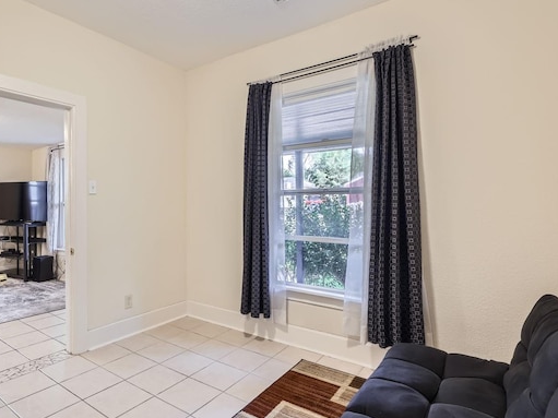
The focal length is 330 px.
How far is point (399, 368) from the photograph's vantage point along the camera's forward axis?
1.64 m

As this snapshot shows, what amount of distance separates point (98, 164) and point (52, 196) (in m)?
4.17

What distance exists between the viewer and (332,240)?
279 cm

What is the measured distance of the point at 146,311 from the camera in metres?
3.24

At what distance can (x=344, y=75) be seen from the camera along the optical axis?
261 cm

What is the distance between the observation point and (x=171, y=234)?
3.50 meters

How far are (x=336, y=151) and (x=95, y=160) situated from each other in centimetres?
208

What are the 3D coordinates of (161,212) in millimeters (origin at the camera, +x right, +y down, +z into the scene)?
(-1229, 33, 3375)

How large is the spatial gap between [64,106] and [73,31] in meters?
0.63

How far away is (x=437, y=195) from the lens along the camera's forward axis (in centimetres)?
230

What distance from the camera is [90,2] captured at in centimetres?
235

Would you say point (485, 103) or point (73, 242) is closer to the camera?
point (485, 103)

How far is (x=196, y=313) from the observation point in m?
3.58

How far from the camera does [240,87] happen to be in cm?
320

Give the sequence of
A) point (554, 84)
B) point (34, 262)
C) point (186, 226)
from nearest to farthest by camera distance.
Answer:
point (554, 84) → point (186, 226) → point (34, 262)

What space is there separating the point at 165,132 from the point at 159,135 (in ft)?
0.27

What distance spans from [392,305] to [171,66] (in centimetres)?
312

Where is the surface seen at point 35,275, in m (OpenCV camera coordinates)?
(-4.25, 1.16, 5.58)

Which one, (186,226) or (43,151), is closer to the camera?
(186,226)

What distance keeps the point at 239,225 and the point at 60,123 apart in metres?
3.69

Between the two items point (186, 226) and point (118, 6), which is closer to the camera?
point (118, 6)

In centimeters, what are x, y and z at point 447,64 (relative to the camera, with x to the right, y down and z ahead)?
(111, -96, 224)

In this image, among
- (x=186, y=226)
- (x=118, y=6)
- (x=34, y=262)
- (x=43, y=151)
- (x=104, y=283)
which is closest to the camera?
(x=118, y=6)
